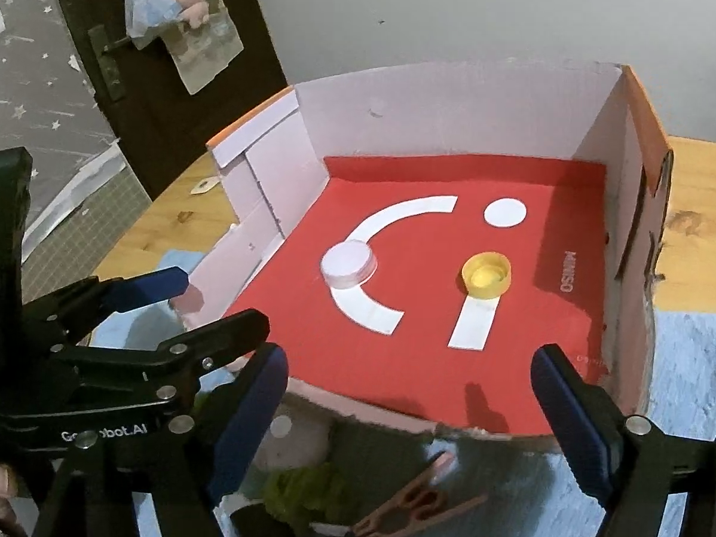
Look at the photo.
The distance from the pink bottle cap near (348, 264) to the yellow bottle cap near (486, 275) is 3.8 inches.
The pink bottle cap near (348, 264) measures 1.5 inches across.
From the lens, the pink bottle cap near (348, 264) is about 10.1 inches away.
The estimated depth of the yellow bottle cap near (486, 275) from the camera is 9.0 inches.
